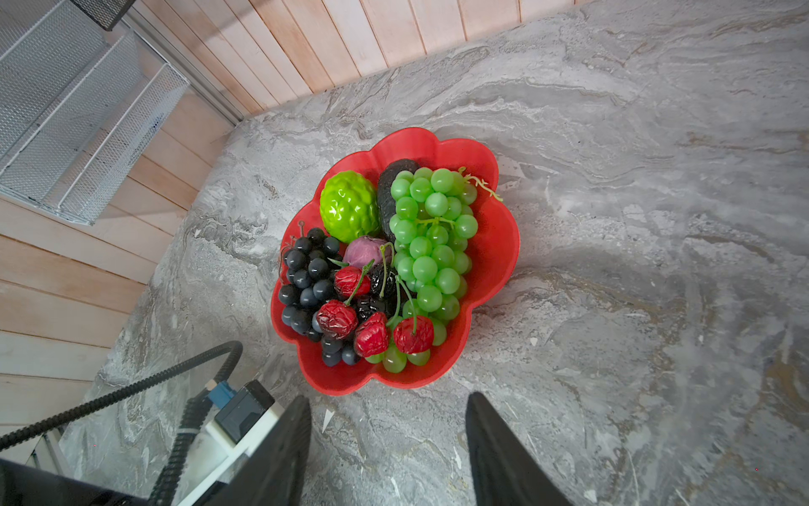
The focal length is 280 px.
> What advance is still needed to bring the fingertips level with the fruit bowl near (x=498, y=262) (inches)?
Approximately 4.8 in
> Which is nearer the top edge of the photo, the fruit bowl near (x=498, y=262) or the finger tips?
The fruit bowl near (x=498, y=262)
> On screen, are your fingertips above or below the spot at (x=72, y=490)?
Above
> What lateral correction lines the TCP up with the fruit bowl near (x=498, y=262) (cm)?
Right: 8.7 cm
